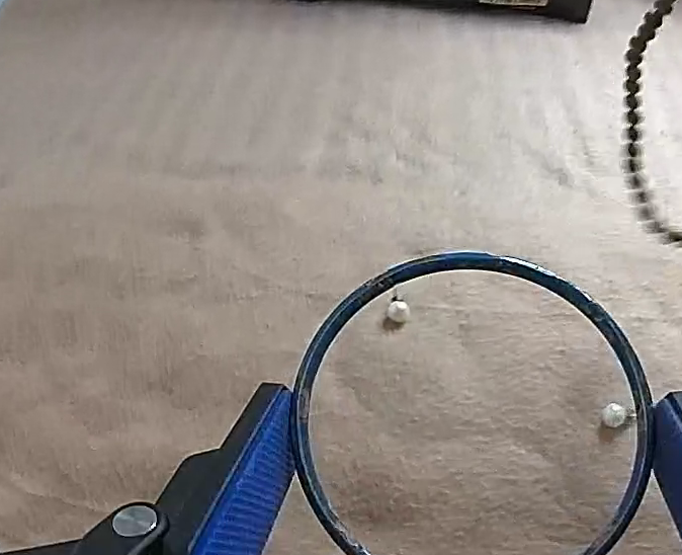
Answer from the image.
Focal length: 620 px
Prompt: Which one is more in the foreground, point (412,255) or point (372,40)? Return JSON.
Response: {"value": "point (412,255)"}

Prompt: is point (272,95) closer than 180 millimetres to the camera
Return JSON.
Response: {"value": false}

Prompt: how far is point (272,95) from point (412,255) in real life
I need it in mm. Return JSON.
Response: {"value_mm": 137}

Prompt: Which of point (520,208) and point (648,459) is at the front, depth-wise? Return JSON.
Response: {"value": "point (648,459)"}

